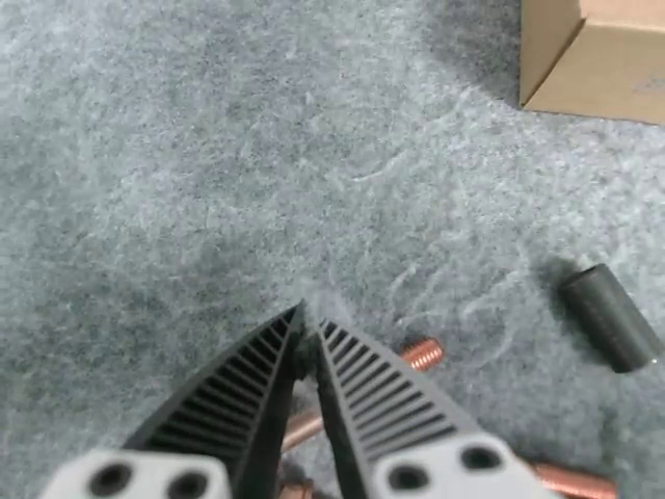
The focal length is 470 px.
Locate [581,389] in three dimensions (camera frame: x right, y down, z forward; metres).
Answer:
(0.085, 0.048, 0.161)

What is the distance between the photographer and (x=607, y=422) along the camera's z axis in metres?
0.158

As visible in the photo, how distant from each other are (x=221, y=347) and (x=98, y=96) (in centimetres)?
11.4

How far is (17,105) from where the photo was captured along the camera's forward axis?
19.0 cm

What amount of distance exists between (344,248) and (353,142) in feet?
0.141

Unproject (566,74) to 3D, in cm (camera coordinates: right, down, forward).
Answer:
(8.1, -6.0, 16.3)

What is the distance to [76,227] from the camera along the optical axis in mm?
177

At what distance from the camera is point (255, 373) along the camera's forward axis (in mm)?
101

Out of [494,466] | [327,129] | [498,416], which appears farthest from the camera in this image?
[327,129]

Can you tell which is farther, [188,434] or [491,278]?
[491,278]

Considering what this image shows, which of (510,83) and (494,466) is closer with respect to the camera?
(494,466)

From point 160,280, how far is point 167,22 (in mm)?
110

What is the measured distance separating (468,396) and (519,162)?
90 millimetres

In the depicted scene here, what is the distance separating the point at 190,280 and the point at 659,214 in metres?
0.176

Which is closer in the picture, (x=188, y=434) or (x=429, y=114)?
(x=188, y=434)

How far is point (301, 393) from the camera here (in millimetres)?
162

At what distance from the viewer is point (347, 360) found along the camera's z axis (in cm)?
10.1

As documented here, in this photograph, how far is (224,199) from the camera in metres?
0.179

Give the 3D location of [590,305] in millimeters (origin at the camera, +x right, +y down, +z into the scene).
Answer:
(86, 19, 156)

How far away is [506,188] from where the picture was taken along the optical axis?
0.179 meters

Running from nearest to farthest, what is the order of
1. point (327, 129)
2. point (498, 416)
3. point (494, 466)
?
point (494, 466) < point (498, 416) < point (327, 129)

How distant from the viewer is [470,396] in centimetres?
16.1

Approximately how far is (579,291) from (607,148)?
2.49 inches
